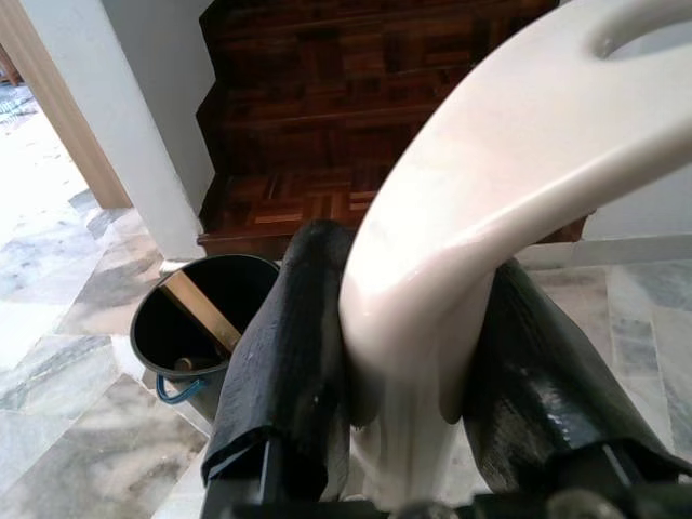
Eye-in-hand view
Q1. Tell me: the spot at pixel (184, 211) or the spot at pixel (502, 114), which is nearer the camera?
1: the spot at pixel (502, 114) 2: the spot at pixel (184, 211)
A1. 1

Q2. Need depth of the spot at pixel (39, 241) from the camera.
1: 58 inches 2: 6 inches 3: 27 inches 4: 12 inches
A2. 1

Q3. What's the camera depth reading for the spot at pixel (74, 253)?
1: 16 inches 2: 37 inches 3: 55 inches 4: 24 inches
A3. 3

